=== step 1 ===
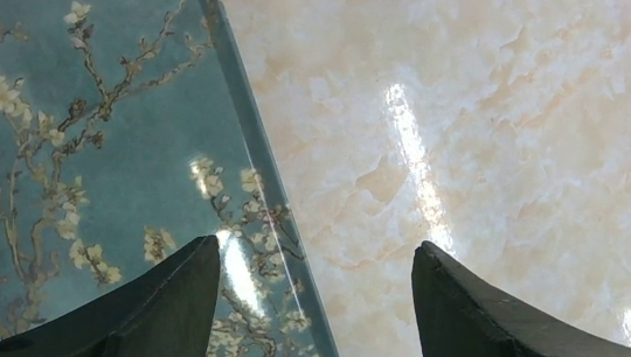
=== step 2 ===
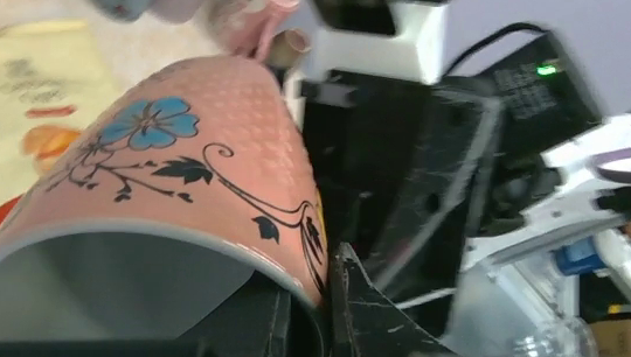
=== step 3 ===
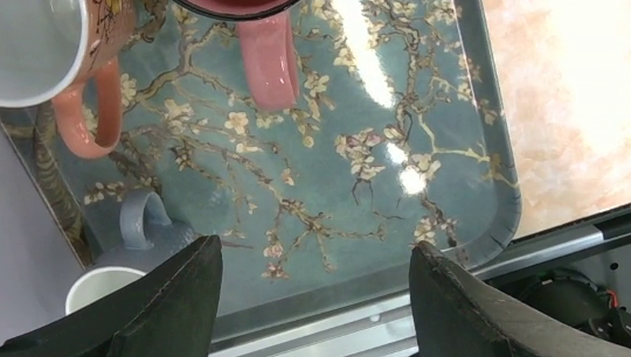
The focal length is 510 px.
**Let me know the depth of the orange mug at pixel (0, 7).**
24.9 centimetres

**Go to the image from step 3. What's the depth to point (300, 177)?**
34.7 centimetres

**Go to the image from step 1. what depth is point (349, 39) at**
34.9 centimetres

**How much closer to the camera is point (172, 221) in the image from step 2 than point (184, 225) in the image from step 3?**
25.7 centimetres

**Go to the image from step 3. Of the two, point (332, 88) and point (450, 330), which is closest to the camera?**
point (450, 330)

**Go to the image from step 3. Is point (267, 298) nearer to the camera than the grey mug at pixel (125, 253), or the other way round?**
the grey mug at pixel (125, 253)

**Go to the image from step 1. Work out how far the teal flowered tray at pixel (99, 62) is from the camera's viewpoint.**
30.4 centimetres

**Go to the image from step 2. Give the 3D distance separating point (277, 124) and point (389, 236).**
6.5 centimetres

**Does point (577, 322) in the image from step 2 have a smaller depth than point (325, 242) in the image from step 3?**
no

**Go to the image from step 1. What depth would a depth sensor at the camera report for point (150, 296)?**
9.7 centimetres

